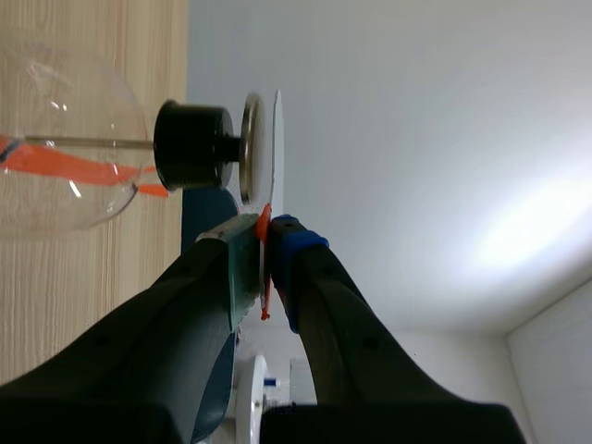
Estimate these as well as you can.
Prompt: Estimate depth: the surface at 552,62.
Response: 1.032 m

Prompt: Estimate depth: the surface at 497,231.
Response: 1.662 m

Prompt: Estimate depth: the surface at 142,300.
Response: 0.074 m

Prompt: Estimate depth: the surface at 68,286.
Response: 0.270 m

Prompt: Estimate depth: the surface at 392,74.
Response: 1.069 m

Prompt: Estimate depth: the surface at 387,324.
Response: 2.527 m

